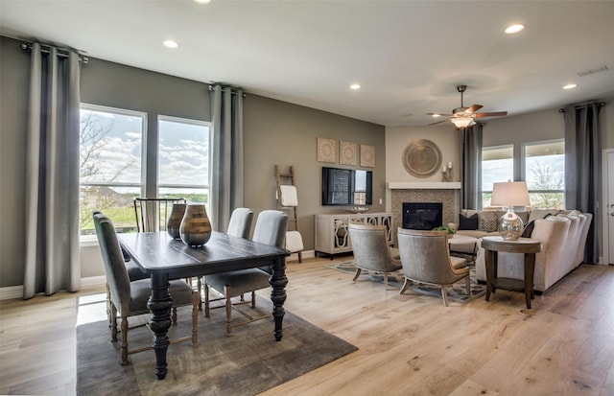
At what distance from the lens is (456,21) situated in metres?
2.98

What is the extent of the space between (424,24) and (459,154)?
4.88 meters

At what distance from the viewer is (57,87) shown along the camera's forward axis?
358 cm

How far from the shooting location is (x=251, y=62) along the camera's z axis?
396 centimetres

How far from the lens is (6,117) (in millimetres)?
3422

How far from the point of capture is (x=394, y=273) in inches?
181

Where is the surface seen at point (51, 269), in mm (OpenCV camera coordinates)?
(-2885, 812, 3537)

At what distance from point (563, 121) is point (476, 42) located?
3.90 metres

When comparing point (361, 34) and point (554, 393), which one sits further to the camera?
point (361, 34)

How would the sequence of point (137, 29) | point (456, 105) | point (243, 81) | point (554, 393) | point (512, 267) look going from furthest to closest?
point (456, 105) > point (243, 81) > point (512, 267) > point (137, 29) > point (554, 393)

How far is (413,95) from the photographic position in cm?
518

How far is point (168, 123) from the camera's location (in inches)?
177

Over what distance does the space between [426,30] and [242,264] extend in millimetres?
2867

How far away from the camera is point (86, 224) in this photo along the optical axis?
3939 millimetres

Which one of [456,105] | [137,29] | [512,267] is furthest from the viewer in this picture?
[456,105]

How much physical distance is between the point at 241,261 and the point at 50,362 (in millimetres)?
1458

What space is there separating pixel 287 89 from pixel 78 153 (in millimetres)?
2949

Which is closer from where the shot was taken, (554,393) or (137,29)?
(554,393)

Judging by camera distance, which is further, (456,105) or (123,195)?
(456,105)

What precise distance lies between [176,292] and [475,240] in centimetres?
465

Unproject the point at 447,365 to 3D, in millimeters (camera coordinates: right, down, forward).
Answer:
(937, 1119, 2090)

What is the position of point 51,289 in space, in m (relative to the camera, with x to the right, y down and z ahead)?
(-2.88, 1.03, 3.53)

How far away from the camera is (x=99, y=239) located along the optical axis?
2.09 metres
